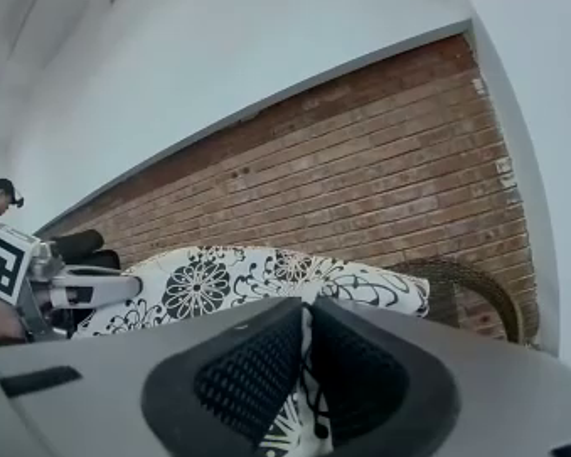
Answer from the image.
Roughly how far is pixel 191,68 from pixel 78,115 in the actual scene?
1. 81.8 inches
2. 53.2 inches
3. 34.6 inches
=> 2. 53.2 inches
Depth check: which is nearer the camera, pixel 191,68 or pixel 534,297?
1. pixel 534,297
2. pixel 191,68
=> 1. pixel 534,297
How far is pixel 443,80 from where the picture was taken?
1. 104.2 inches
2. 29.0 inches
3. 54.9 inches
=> 2. 29.0 inches
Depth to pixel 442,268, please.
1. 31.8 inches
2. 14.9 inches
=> 1. 31.8 inches
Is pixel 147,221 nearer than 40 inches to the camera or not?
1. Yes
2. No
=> 2. No
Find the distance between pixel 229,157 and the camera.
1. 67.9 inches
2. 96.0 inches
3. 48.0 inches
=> 3. 48.0 inches
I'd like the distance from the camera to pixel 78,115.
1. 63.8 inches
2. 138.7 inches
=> 1. 63.8 inches
